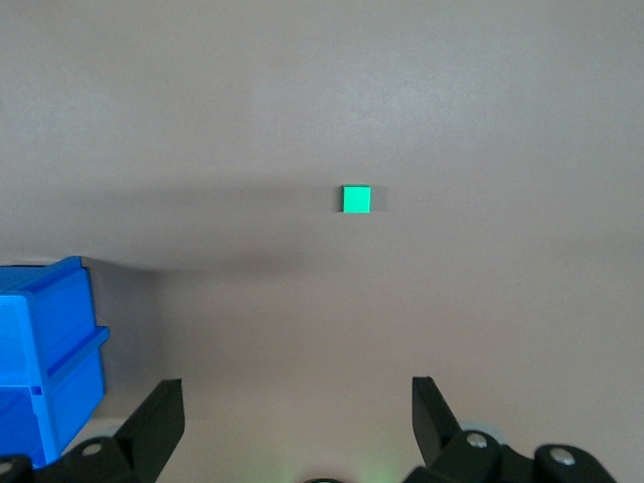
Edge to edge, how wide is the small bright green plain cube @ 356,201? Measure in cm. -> It's about 3.6cm across.
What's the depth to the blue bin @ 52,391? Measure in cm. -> Its depth is about 48.6cm.
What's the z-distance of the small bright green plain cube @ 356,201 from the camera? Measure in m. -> Maybe 0.523m.
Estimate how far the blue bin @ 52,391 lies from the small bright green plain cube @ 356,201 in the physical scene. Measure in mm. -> Best guess: 457mm.
